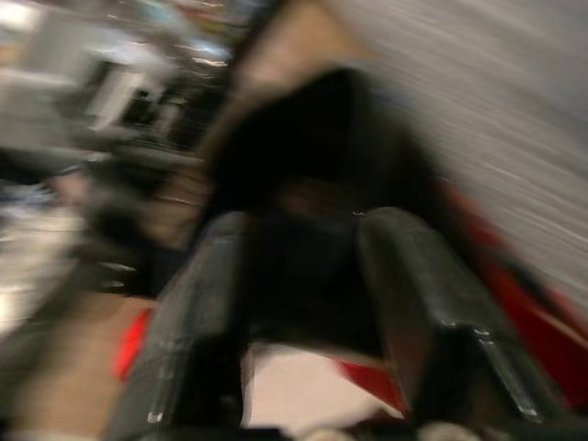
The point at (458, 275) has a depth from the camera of seven centimetres.
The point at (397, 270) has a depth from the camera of seven centimetres.
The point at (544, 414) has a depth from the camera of six centimetres.
